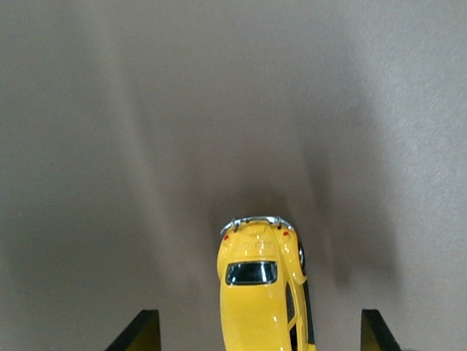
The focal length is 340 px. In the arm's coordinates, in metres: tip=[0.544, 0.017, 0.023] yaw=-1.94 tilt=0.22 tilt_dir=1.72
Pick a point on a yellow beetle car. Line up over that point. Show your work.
Yellow beetle car: at (263, 320)
Where the gripper would land: (261, 315)
Gap right in the image ≈ 0.000 m
Gap up in the image ≈ -0.003 m
Image right, in the arm's axes = (cos(yaw), sin(yaw)) = (cos(-1.94), sin(-1.94)) = (-0.361, -0.933)
Image up, in the arm's axes = (-sin(yaw), cos(yaw)) = (0.933, -0.361)
Move = gap right × image right + gap up × image up = 0.000 × (-0.361, -0.933) + (-0.003) × (0.933, -0.361) = (-0.003, 0.001) m
Target = tip + move = (0.544, 0.017) + (-0.003, 0.001) = (0.541, 0.018) m
Length of the move = √((-0.003)² + 0.001²) = 0.003 m
Already lined up (within 0.02 m)? 0.003 < 0.02, so yes
